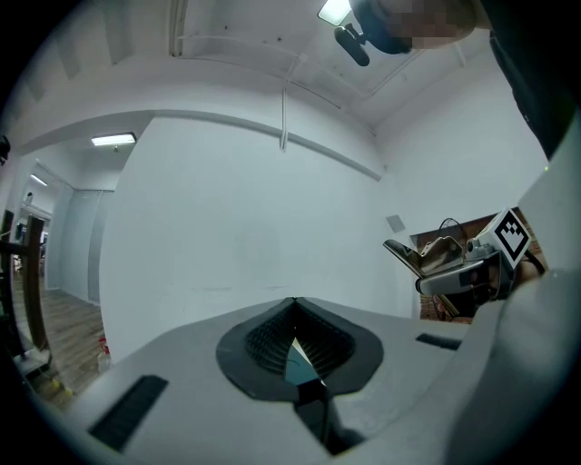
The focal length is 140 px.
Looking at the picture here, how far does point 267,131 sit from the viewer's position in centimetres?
91.2

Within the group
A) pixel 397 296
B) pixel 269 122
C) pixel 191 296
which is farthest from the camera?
pixel 397 296

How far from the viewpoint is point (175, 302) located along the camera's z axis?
498 mm

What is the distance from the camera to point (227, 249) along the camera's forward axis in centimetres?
66.4

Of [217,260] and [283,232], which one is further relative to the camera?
[283,232]

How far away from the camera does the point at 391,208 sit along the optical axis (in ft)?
4.44

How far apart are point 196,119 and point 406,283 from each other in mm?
2399

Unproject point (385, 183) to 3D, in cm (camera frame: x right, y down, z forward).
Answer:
(115.0, -59.4, 144.5)

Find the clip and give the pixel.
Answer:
(427, 255)

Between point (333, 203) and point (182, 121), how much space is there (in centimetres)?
129.3

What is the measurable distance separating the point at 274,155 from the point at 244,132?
0.959 ft

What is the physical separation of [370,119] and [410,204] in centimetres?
143.8

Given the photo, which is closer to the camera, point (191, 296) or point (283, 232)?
point (191, 296)

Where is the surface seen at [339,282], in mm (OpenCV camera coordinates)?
(335, 368, 909)

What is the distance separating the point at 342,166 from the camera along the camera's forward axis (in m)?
1.21

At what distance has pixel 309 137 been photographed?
1.02 meters

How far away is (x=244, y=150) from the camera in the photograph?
81.5 cm

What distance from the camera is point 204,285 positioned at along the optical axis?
1.903 ft
